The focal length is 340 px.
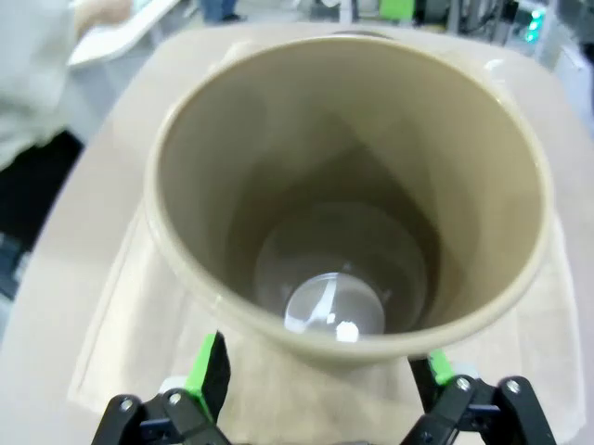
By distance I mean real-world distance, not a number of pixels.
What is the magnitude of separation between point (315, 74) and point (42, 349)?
268 millimetres

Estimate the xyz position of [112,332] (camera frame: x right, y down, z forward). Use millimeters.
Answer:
(-129, 74, 206)

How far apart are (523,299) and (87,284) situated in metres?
0.321

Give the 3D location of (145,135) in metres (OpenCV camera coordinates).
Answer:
(-0.154, -0.093, 0.313)

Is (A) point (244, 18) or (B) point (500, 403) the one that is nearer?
(B) point (500, 403)

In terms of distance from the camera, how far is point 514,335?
18.0cm

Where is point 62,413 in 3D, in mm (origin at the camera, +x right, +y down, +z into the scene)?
(-167, 133, 173)

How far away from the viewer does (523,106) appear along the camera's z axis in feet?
1.063

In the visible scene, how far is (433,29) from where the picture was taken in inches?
64.89

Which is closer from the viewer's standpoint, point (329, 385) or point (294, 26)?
point (329, 385)

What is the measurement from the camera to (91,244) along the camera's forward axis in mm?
246

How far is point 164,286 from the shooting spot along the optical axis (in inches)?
8.09

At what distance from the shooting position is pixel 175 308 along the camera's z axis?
0.657 feet

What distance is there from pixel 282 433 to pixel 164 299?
0.358 feet

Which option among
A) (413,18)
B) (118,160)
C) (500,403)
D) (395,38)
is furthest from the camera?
(413,18)

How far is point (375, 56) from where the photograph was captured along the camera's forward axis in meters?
0.102

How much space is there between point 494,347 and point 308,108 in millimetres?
180

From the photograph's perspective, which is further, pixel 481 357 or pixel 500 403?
pixel 481 357

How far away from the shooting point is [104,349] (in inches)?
7.83

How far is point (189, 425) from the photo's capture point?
0.256ft

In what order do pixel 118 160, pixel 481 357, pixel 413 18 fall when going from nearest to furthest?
pixel 481 357, pixel 118 160, pixel 413 18

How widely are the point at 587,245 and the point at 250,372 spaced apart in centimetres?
29.9

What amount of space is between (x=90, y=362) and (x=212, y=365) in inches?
5.77
